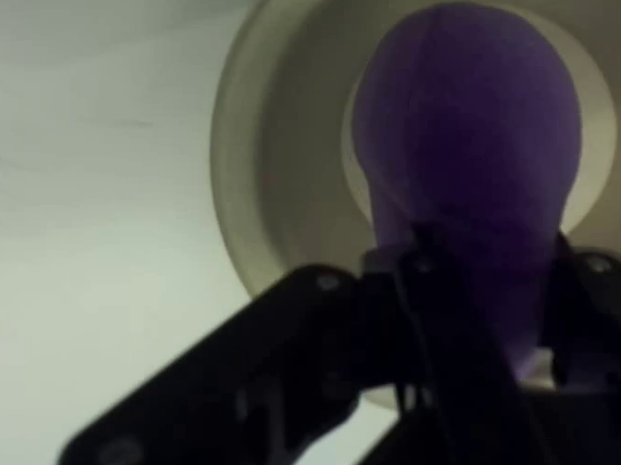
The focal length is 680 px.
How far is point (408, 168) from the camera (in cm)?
13.7
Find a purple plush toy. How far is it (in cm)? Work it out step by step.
Pixel: (466, 106)
Endpoints: (357, 156), (564, 204)
Span in the image = √((564 − 357)² + (204 − 156)²) = 212 px
Physical span ≈ 4.5 cm
Depth = focal length × physical span / span in the image = 680 × 4.5 / 212 = 14.4 cm
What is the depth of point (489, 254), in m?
0.13
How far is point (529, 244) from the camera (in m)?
0.13
